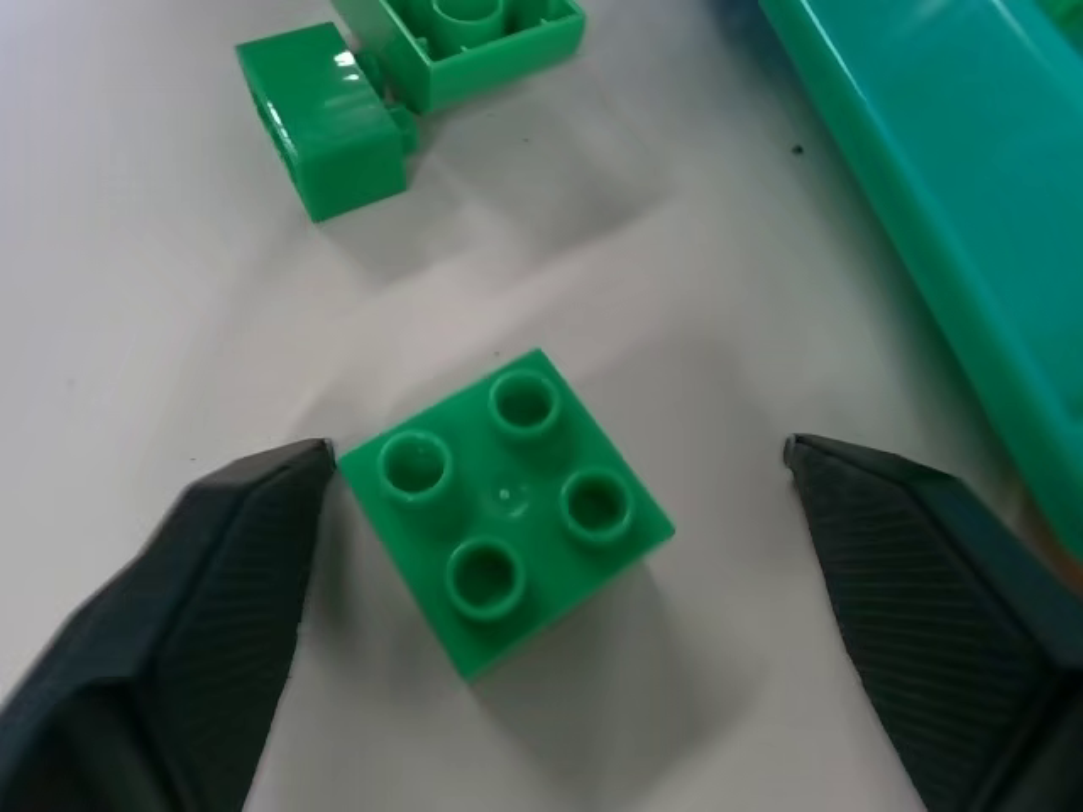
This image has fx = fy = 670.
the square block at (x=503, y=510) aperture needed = 3 cm
